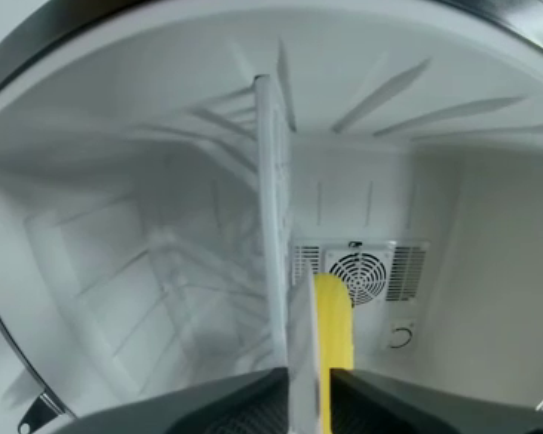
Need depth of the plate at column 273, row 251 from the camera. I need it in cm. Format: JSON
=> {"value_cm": 9.1}
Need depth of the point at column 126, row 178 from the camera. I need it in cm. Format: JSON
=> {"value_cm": 21.4}
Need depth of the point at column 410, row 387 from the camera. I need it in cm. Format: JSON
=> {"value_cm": 5.4}
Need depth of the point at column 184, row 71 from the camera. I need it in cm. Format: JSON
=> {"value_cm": 6.8}
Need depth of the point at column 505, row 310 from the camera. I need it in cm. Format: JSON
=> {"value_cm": 13.5}
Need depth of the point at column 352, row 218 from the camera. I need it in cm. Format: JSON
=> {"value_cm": 25.1}
